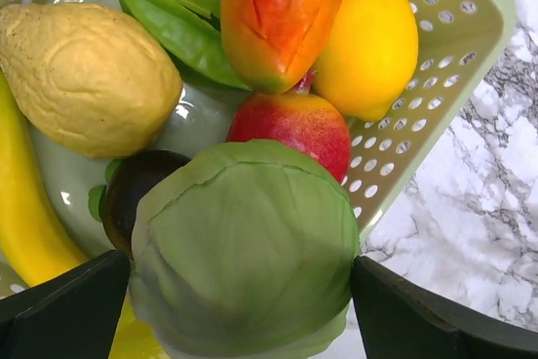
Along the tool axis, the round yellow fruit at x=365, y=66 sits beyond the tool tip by 11.0cm.
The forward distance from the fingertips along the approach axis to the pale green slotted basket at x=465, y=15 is 13.4cm.
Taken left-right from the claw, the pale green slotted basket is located 12.2cm right.
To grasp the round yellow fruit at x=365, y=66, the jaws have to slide right.
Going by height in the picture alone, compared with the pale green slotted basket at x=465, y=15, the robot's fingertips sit lower.
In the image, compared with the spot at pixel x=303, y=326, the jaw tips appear higher.
